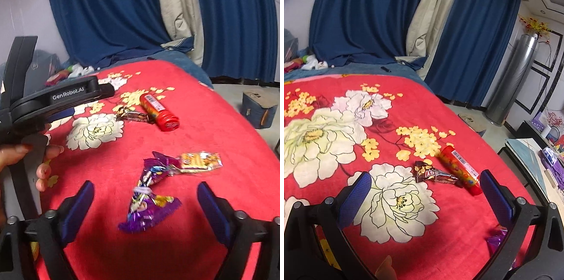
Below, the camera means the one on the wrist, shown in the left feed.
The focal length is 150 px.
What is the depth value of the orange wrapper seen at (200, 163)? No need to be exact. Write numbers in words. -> Seven inches
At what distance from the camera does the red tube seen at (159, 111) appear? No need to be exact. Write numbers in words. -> Nine inches
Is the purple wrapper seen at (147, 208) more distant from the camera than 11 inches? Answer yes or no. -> No
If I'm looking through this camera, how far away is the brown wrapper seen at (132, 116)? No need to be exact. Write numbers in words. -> Eleven inches
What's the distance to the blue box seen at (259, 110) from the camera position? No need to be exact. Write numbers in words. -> Thirty-four inches
